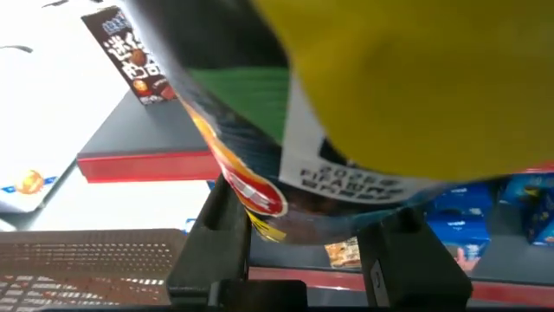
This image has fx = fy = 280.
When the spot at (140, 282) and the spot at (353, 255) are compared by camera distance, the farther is the spot at (353, 255).
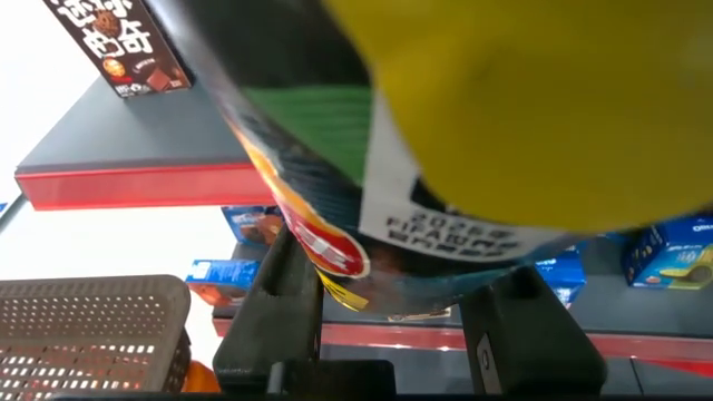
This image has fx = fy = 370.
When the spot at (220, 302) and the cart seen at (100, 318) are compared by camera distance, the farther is the spot at (220, 302).
